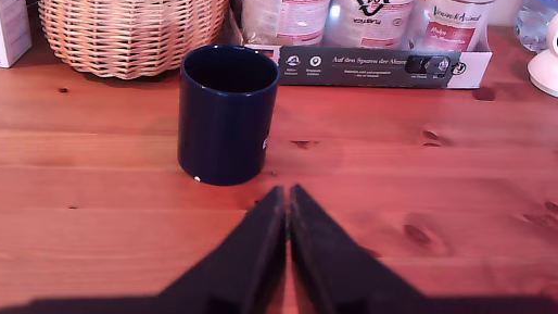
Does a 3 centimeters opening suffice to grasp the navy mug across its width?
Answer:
Nope.
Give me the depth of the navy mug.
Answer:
38.2 centimeters.
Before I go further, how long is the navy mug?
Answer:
12.3 centimeters.
